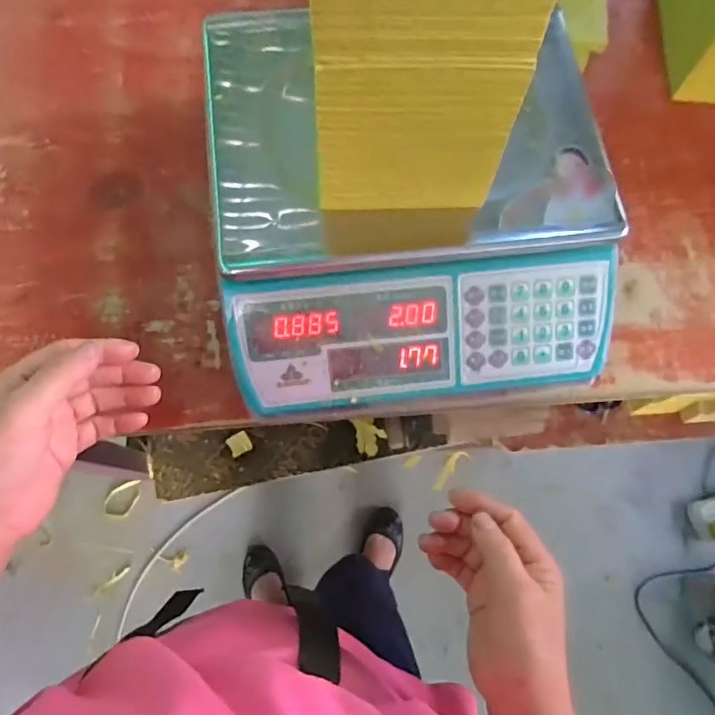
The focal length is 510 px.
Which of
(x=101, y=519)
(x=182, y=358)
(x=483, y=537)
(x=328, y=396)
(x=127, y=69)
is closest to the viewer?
(x=483, y=537)

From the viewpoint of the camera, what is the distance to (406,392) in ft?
1.310

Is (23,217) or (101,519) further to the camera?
(101,519)

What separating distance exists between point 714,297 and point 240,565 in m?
1.065

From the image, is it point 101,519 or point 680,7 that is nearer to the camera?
point 680,7

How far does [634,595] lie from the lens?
1.230m

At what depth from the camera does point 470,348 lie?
15.52 inches

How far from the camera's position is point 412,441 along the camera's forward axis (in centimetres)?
93.9

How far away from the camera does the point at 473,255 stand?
0.370 m

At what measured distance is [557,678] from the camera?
317 millimetres

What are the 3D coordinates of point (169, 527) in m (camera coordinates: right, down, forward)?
(-0.440, 0.396, 1.190)

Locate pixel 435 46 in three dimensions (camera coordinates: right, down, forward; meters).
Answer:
(0.040, -0.160, 0.261)

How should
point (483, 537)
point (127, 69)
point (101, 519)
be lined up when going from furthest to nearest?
point (101, 519)
point (127, 69)
point (483, 537)

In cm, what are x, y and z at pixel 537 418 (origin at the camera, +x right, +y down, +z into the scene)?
(32.2, 10.9, 91.5)

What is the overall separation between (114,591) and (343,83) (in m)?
1.212

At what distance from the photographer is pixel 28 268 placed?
0.450 metres

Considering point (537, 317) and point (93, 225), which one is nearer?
point (537, 317)

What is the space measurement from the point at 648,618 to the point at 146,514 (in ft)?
3.960

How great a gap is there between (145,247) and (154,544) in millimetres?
930

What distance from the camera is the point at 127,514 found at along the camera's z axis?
46.41 inches

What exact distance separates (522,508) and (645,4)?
1056 mm

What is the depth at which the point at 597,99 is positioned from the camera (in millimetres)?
537

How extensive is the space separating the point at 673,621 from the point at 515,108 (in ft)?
4.411
